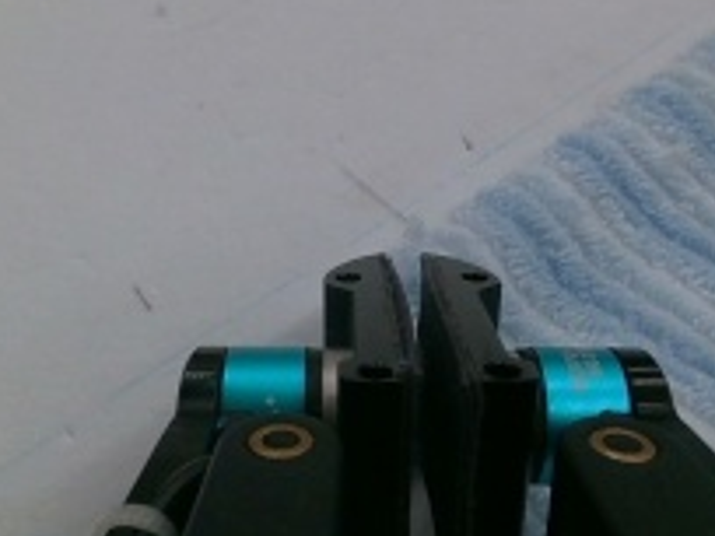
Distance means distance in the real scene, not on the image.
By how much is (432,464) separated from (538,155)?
76 mm

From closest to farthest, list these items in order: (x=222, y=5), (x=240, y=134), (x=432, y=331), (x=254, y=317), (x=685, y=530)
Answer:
(x=685, y=530)
(x=432, y=331)
(x=254, y=317)
(x=240, y=134)
(x=222, y=5)

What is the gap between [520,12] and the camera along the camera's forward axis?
16.6 centimetres

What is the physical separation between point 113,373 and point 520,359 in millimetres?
64

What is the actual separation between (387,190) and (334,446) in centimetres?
7.5

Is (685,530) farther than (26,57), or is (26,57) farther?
(26,57)

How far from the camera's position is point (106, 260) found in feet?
0.414

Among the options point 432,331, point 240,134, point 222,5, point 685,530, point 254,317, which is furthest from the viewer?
point 222,5

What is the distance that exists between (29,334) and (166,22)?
2.99 inches

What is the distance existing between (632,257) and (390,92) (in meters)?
0.055

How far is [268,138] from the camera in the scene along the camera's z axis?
143mm

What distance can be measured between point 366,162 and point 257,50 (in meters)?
0.037

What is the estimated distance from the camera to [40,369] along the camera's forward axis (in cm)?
11.5

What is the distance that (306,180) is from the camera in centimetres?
13.8

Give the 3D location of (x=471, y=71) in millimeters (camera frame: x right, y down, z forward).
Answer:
(23, -39, 155)

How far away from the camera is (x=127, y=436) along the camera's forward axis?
0.110 m

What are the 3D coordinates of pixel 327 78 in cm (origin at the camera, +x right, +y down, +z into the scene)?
(-0.6, -3.8, 15.3)

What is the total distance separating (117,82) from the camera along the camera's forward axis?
15.0cm

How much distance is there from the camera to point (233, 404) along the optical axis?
81 millimetres

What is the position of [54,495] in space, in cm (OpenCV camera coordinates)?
(-4.3, 3.2, 10.4)

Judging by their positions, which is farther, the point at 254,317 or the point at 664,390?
the point at 254,317

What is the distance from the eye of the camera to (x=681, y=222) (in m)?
0.136

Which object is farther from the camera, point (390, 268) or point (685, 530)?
point (390, 268)
